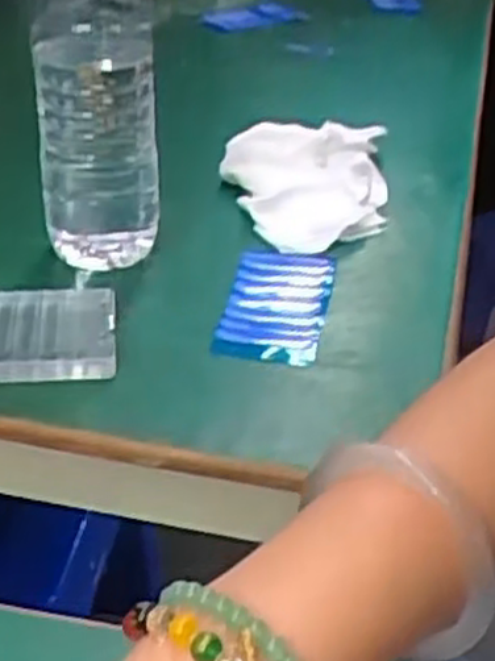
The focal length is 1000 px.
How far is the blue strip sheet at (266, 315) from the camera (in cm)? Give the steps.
Edge pixels: (284, 254), (263, 361)
Physical span: about 6.1 cm
Span in pixels = sqrt((284 - 263)^2 + (361 - 254)^2) = 109 px
Depth = focal length * physical span / span in pixels = 1000 * 6.1 / 109 = 56.0 cm
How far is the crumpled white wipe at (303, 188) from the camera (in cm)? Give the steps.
Edge pixels: (220, 177), (384, 178)
Physical span: about 10.9 cm
Span in pixels = sqrt((384 - 220)^2 + (178 - 177)^2) = 164 px
Depth = focal length * physical span / span in pixels = 1000 * 10.9 / 164 = 66.5 cm
